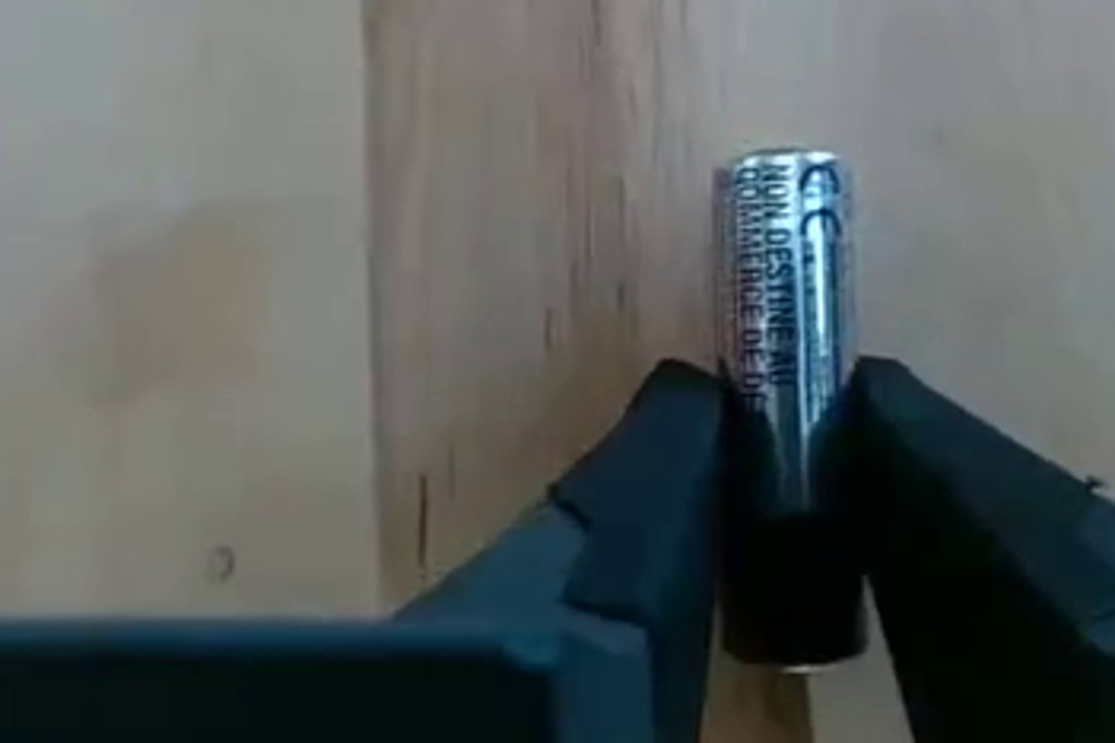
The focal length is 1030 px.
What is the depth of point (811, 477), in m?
0.09
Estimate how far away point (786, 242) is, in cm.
9.3
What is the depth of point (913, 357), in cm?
11.4
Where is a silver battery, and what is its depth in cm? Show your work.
Position in the image: (789, 195)
Endpoints: (719, 333), (849, 333)
Size in the image = 849 − 719 = 130 px
True size ≈ 1.2 cm
Depth = focal length × true size ÷ size in the image = 1030 × 1.2 ÷ 130 = 9.5 cm
